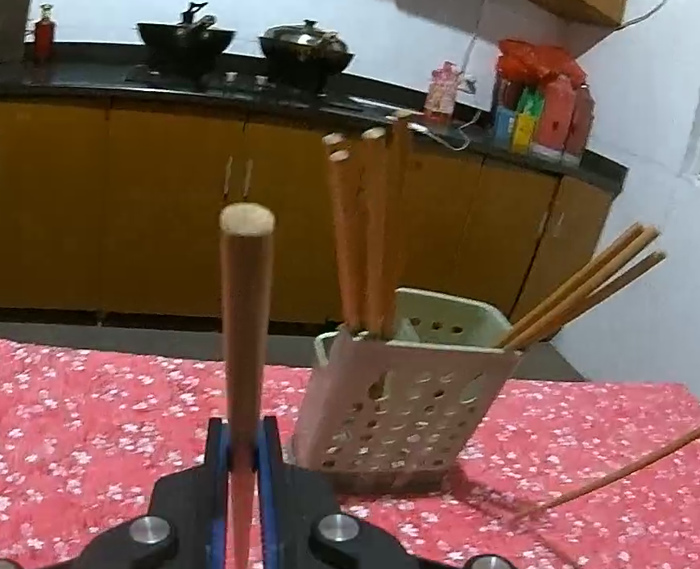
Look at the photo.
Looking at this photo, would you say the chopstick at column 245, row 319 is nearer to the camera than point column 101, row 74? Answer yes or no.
yes

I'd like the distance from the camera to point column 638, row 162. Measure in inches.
69.7

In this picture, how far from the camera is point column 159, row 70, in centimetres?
138.3

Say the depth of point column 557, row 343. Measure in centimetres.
217.6

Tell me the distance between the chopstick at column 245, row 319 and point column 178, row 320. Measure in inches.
61.5

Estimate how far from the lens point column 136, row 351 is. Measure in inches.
54.4

